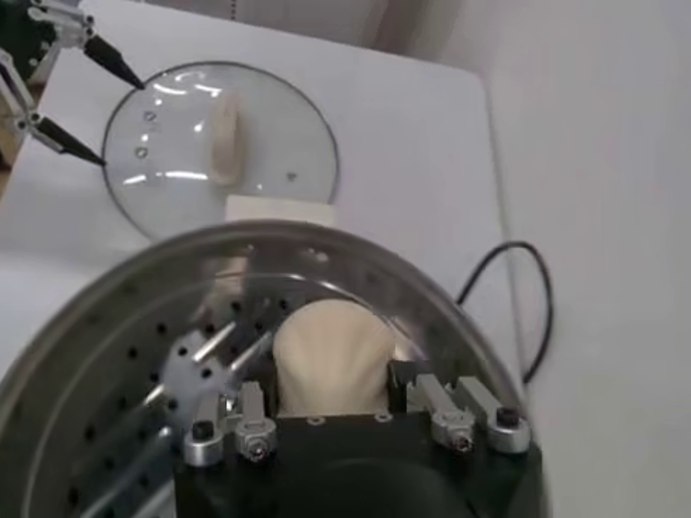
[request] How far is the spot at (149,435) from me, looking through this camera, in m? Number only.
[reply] 0.284
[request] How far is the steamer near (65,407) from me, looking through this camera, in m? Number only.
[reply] 0.269
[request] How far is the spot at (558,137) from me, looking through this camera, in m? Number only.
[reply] 0.563
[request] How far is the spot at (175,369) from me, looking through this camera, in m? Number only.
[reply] 0.306
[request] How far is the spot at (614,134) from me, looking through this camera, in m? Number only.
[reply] 0.483
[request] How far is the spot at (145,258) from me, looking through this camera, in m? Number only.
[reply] 0.266
